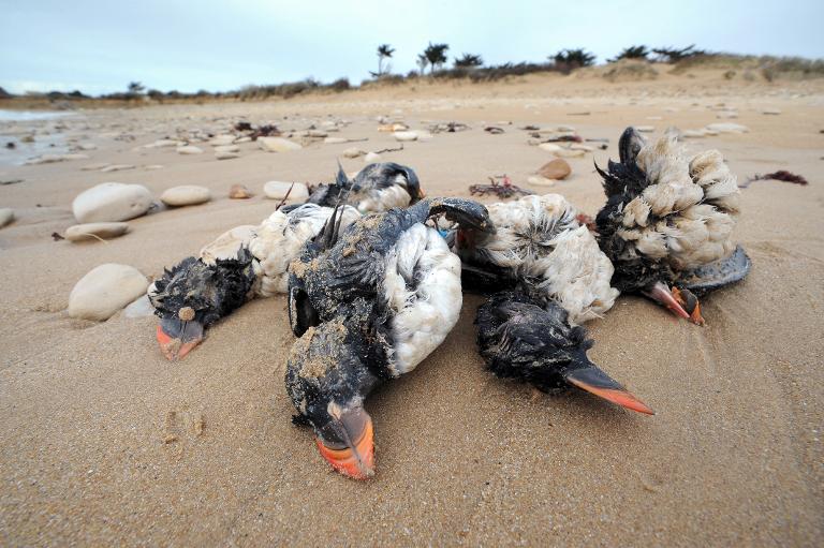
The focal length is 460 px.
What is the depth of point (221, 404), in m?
0.338
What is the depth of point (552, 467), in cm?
28.5
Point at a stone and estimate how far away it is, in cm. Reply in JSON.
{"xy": [105, 291], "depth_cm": 47.8}
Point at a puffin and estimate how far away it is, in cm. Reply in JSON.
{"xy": [369, 317], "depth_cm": 29.7}
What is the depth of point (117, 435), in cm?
31.7
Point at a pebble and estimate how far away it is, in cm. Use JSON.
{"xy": [112, 203], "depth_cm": 73.7}
